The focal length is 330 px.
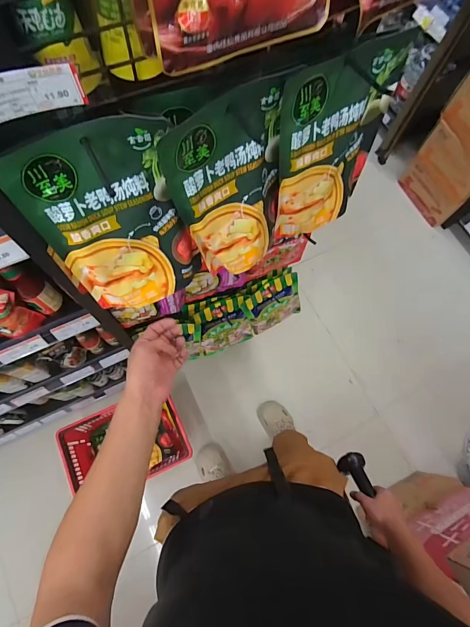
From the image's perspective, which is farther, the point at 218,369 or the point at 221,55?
the point at 218,369

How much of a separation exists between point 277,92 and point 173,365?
39.8 centimetres

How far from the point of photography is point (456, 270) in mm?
1845

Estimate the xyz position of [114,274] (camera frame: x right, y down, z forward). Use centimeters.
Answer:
(-17.0, -5.5, 46.6)

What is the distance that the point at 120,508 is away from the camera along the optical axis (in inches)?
15.33

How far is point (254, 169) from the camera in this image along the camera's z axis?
0.442m

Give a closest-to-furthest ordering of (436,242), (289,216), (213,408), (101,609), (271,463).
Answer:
(101,609) → (289,216) → (271,463) → (213,408) → (436,242)

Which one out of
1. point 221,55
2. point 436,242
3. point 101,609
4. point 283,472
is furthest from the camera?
point 436,242

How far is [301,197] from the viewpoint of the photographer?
1.686 ft

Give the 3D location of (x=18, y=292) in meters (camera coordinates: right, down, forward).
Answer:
(-0.386, -0.037, 0.583)

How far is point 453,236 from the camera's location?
1.789 metres

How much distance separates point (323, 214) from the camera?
57.6cm

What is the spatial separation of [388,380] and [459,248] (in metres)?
0.855

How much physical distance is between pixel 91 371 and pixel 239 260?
0.685 metres

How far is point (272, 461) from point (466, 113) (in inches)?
61.65

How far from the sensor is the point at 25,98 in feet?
0.951

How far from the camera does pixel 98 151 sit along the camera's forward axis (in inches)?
13.89

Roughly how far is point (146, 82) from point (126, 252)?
7.60 inches

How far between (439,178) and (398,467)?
134.1 centimetres

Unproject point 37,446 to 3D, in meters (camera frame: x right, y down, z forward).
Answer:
(-0.810, 0.544, 1.324)

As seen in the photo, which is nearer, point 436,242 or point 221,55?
point 221,55

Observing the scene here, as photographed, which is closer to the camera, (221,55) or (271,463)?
(221,55)

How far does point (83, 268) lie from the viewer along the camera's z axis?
0.452 m
